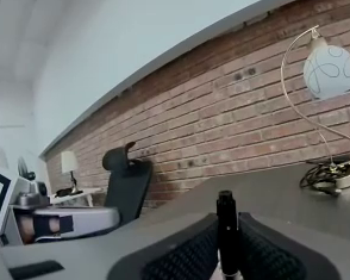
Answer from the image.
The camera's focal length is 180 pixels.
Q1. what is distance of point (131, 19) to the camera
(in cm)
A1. 107.0cm

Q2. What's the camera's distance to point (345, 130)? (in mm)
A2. 468mm

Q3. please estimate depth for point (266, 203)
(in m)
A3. 0.385m

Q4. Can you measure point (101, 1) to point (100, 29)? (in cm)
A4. 31.6cm

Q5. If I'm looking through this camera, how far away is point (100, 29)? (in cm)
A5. 136.9cm

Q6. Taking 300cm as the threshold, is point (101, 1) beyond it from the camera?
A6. No

